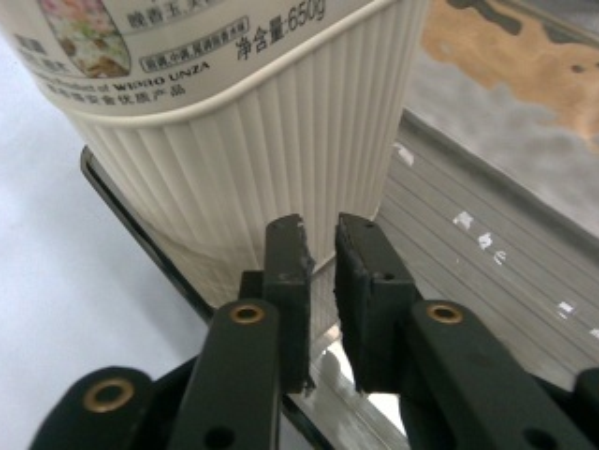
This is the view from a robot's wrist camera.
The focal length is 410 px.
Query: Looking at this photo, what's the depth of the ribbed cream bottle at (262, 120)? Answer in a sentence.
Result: The range from the camera to the ribbed cream bottle at (262, 120) is 86 millimetres.
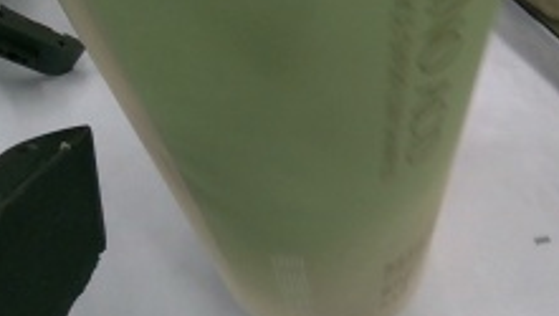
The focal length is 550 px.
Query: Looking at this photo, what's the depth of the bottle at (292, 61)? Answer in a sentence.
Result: The range from the camera to the bottle at (292, 61) is 73 millimetres.
